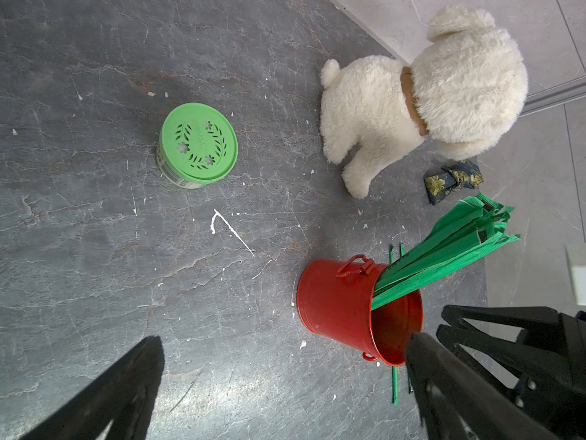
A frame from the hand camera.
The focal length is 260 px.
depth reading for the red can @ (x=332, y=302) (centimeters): 28.1
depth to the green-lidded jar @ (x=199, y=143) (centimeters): 22.2
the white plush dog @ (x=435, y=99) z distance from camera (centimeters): 28.7
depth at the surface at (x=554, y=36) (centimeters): 52.6
